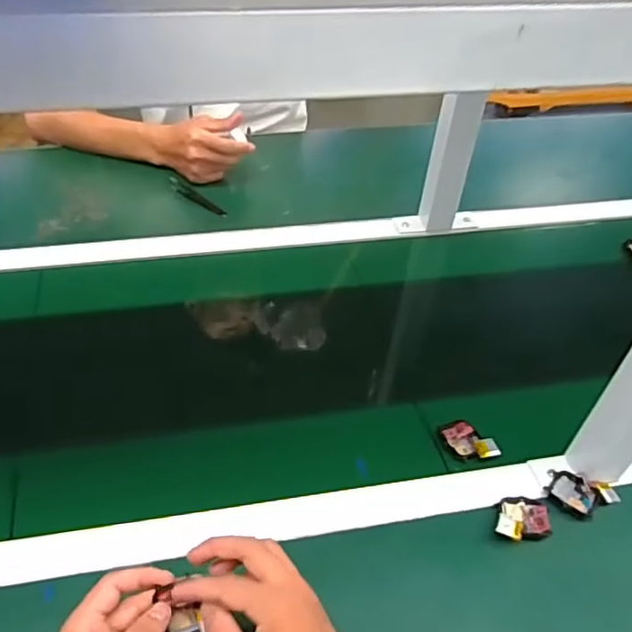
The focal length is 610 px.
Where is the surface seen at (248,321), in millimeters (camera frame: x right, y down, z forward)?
(-146, 18, 1307)

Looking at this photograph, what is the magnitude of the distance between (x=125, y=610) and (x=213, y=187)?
0.679 m

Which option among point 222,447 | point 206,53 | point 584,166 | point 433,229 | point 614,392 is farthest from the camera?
point 584,166

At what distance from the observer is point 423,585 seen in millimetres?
479

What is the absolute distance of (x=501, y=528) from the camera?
1.697 ft

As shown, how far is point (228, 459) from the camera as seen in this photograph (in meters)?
0.621

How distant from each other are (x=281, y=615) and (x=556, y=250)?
730mm

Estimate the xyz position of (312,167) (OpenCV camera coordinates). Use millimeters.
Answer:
(-8, -260, 1144)

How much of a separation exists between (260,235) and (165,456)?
1.288 feet

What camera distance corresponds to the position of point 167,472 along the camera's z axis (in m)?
0.609

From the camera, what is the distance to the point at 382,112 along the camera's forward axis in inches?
47.69

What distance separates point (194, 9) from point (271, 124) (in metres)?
0.907

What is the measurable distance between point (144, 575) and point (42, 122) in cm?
78.5

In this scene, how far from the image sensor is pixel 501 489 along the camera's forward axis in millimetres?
557

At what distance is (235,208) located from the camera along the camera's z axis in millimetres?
980

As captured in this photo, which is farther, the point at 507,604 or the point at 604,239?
the point at 604,239

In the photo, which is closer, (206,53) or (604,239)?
(206,53)

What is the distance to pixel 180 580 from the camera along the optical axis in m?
0.409

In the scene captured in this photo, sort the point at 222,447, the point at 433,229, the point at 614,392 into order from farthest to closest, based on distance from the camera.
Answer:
the point at 433,229 > the point at 222,447 > the point at 614,392

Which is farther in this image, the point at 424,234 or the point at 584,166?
the point at 584,166

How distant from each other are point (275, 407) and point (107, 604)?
3.266 feet

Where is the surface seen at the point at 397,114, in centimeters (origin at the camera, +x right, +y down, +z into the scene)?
(14.9, -36.6, 120.8)

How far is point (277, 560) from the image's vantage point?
407 mm
